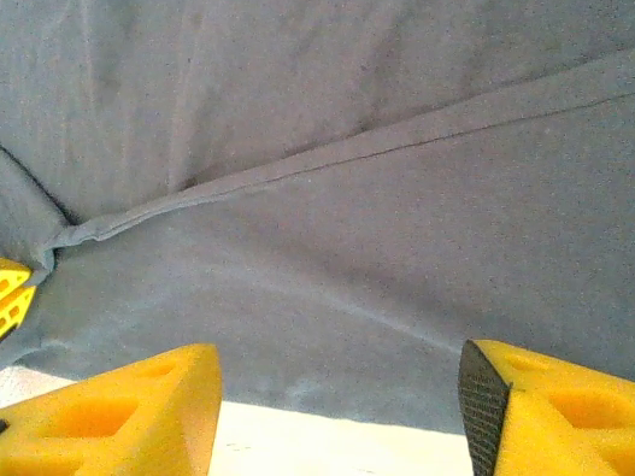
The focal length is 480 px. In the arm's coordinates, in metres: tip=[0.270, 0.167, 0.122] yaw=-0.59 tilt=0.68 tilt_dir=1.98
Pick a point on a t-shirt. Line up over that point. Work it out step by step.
T-shirt: at (333, 139)
Where the gripper would land: (500, 250)
Gap right in the picture ≈ -0.077 m
Gap up in the picture ≈ 0.045 m
Picture right, in the arm's axes = (cos(yaw), sin(yaw)) = (cos(-0.59), sin(-0.59)) = (0.831, -0.556)
Picture up, in the arm's axes = (-sin(yaw), cos(yaw)) = (0.556, 0.831)
Move = gap right × picture right + gap up × picture up = -0.077 × (0.831, -0.556) + 0.045 × (0.556, 0.831) = (-0.039, 0.080) m
Goal = tip + move = (0.270, 0.167) + (-0.039, 0.080) = (0.231, 0.247) m
Distance to move = √((-0.039)² + 0.080²) = 0.089 m
Lined up before moving (within 0.02 m)? 0.089 ≥ 0.02, so no
